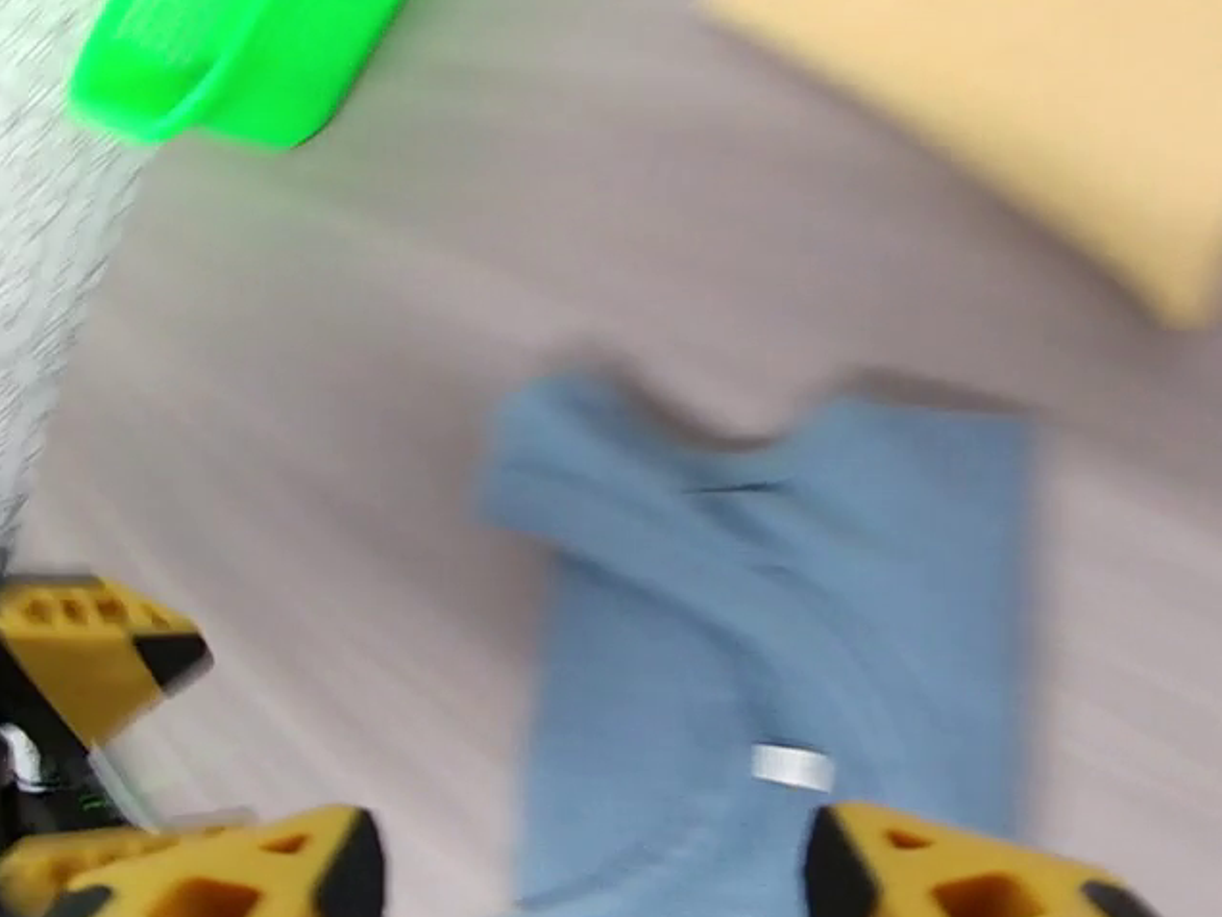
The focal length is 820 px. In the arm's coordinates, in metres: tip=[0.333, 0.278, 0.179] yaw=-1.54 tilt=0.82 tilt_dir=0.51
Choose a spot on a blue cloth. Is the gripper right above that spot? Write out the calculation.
Blue cloth: at (817, 591)
Going straight down, the gripper lands at: (856, 709)
Error right in the image ≈ -0.012 m
Error up in the image ≈ 0.038 m
Image right, in the arm's axes = (cos(yaw), sin(yaw)) = (cos(-1.54), sin(-1.54)) = (0.031, -1.000)
Image up, in the arm's axes = (-sin(yaw), cos(yaw)) = (1.000, 0.031)
Move = error right × image right + error up × image up = -0.012 × (0.031, -1.000) + 0.038 × (1.000, 0.031) = (0.038, 0.013) m
Goal = tip + move = (0.333, 0.278) + (0.038, 0.013) = (0.371, 0.291) m
Length of the move = √(0.038² + 0.013²) = 0.040 m
Lined up (within 0.02 m)? 0.040 ≥ 0.02, so no
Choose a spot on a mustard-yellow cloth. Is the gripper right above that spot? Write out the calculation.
Mustard-yellow cloth: at (1084, 25)
Going straight down, the gripper lands at: (856, 709)
Error right in the image ≈ 0.112 m
Error up in the image ≈ 0.209 m
Image right, in the arm's axes = (cos(yaw), sin(yaw)) = (cos(-1.54), sin(-1.54)) = (0.031, -1.000)
Image up, in the arm's axes = (-sin(yaw), cos(yaw)) = (1.000, 0.031)
Move = error right × image right + error up × image up = 0.112 × (0.031, -1.000) + 0.209 × (1.000, 0.031) = (0.212, -0.106) m
Goal = tip + move = (0.333, 0.278) + (0.212, -0.106) = (0.545, 0.172) m
Length of the move = √(0.212² + (-0.106)²) = 0.237 m
Lined up (within 0.02 m)? 0.237 ≥ 0.02, so no
